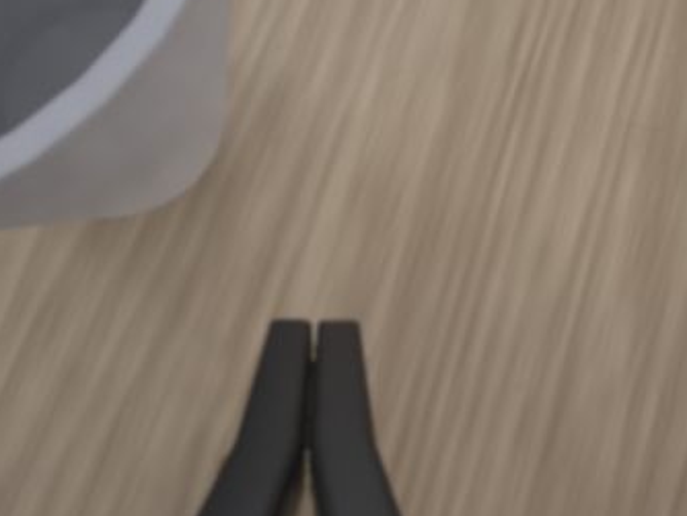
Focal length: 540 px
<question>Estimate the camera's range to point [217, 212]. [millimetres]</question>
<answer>approximately 155 mm</answer>
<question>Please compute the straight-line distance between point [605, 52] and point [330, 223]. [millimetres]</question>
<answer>approximately 106 mm</answer>
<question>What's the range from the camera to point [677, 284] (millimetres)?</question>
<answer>approximately 170 mm</answer>
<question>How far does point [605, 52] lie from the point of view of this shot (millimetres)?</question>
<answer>approximately 168 mm</answer>
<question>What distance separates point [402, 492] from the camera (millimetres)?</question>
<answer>approximately 161 mm</answer>
